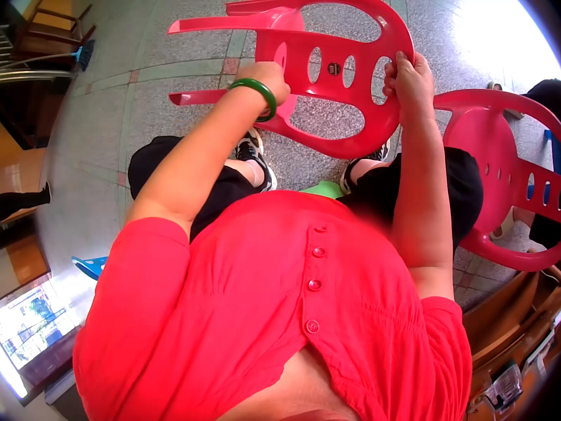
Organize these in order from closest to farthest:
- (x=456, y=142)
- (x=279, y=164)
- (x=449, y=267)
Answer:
1. (x=449, y=267)
2. (x=456, y=142)
3. (x=279, y=164)

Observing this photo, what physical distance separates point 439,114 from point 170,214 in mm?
853

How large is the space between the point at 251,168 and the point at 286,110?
0.212 m

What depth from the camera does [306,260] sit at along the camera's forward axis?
0.212 meters

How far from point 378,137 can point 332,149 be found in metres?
0.143

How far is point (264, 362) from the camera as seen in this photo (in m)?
0.133

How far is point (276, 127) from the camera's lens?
650 mm

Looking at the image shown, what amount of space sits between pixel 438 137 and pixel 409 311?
21.1 centimetres

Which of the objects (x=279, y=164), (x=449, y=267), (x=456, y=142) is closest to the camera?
(x=449, y=267)

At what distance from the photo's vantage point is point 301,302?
173 millimetres

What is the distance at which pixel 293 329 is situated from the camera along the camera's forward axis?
15.6cm

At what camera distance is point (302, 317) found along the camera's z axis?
161 millimetres

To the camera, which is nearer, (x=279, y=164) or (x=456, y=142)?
(x=456, y=142)

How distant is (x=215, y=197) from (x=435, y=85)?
0.827 m

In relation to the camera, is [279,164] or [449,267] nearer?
[449,267]

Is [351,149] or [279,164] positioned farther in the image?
[279,164]

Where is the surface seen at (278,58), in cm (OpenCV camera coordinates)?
(0.2, -28.9, 33.8)

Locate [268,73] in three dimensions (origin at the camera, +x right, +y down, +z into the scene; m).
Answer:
(-0.015, -0.207, 0.280)

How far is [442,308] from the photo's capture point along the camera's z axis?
0.172 m

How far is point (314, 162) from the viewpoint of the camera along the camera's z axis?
727mm

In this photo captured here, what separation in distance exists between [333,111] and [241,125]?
0.523 m

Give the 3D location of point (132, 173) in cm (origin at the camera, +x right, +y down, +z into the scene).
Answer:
(-32.1, -8.2, 38.6)

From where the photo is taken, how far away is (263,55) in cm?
36.8
